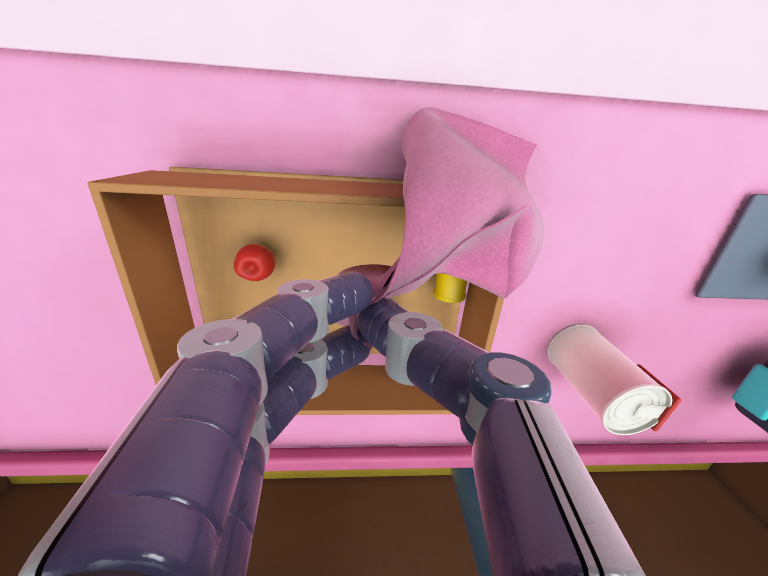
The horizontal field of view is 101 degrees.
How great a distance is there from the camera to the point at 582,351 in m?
0.30

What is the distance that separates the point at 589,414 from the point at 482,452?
0.41 meters

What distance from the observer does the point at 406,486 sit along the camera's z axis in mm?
1598

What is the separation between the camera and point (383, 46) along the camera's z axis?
0.21 meters

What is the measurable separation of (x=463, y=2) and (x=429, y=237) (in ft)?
0.59

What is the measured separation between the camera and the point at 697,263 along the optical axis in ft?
0.99

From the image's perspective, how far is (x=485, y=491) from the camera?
6.1 cm

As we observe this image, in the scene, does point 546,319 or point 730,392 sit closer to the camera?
point 546,319

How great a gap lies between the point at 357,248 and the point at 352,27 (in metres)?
0.15

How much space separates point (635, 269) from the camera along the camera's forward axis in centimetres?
30.2

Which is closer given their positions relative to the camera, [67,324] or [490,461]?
[490,461]

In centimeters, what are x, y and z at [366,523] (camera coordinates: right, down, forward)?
(-8.0, 107.0, 143.7)

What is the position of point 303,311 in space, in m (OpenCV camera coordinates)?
(-0.024, 0.007, 0.093)

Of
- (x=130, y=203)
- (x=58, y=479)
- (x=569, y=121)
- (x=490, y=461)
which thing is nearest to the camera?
(x=490, y=461)

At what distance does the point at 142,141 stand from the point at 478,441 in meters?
0.29

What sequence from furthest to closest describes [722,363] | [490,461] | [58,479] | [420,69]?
[58,479] > [722,363] > [420,69] > [490,461]

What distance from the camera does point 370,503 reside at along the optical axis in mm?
1515

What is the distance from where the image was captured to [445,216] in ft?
0.43

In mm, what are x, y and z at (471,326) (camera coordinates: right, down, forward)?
(71, 31, 257)

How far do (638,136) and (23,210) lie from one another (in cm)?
48.4

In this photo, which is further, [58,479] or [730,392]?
[58,479]

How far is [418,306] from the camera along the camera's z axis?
0.979ft

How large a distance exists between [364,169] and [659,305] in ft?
1.06
